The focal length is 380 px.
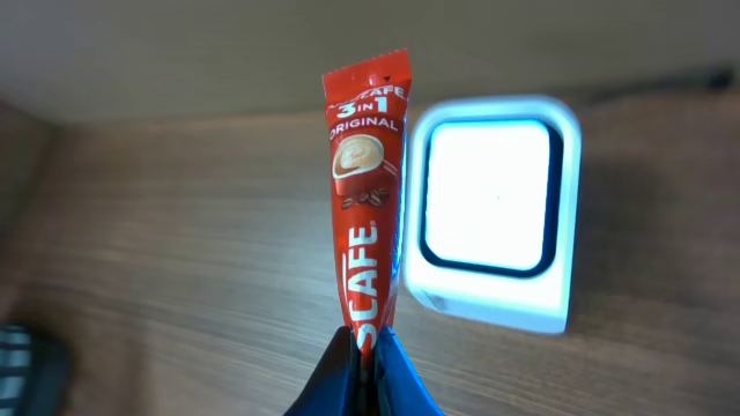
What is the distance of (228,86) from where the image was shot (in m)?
0.385

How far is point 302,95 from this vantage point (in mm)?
368

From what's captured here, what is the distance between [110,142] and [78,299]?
0.760ft

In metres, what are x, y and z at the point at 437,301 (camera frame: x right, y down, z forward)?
(0.044, 0.059, 0.234)

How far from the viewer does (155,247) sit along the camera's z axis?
0.429 m

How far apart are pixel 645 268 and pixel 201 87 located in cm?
42.2

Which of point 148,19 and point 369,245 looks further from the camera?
point 148,19

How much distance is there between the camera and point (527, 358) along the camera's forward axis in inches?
9.27

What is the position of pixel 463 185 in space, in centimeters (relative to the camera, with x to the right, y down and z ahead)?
(5.4, -1.2, 21.0)

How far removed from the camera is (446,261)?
212mm

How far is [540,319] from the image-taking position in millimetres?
202

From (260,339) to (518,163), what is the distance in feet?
0.841

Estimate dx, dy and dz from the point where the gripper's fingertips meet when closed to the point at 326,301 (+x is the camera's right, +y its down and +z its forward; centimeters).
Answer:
(-3.3, 4.3, 21.6)

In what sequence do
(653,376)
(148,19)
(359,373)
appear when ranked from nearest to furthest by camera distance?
1. (359,373)
2. (653,376)
3. (148,19)

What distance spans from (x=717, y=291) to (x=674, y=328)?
0.030m

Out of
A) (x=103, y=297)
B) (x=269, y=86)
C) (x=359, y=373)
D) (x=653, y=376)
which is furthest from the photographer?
(x=103, y=297)

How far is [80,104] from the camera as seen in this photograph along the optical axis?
1.766 feet

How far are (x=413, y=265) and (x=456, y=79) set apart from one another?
0.157 meters

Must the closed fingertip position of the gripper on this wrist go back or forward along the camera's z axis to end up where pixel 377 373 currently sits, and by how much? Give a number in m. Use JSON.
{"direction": "back", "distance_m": 0.024}

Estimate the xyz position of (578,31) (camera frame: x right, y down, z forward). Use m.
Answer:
(0.127, -0.105, 0.223)

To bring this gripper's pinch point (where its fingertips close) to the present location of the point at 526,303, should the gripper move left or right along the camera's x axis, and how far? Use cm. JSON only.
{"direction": "right", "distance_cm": 8.2}

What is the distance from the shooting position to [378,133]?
0.337 ft

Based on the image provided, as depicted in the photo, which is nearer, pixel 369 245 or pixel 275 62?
pixel 369 245

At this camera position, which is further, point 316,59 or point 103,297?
point 103,297

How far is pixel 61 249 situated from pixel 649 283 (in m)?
0.659

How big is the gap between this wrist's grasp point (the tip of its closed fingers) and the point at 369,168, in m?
0.045

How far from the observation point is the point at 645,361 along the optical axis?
0.210 metres
